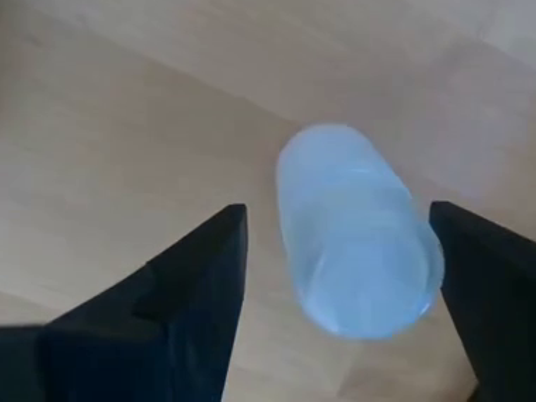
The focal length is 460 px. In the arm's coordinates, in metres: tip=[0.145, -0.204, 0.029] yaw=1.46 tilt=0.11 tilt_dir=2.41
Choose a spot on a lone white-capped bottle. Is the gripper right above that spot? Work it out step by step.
Lone white-capped bottle: pixel (354, 233)
Going straight down, the gripper lands at: (343, 220)
Offset right in the image ≈ 0.000 m
Offset up in the image ≈ 0.005 m (measured parallel to the ground, though from here the point appears below the landing spot)
Image right, in the arm's axes = (cos(yaw), sin(yaw)) = (cos(1.46), sin(1.46)) = (0.111, 0.994)
Image up, in the arm's axes = (-sin(yaw), cos(yaw)) = (-0.994, 0.111)
Move = offset right * image right + offset up * image up = 0.000 * (0.111, 0.994) + 0.005 * (-0.994, 0.111) = (-0.005, 0.001) m
Goal = tip + move = (0.145, -0.204) + (-0.005, 0.001) = (0.140, -0.203) m
Distance to move = sqrt((-0.005)^2 + 0.001^2) = 0.005 m
Lined up (within 0.02 m)? 0.005 < 0.02, so yes
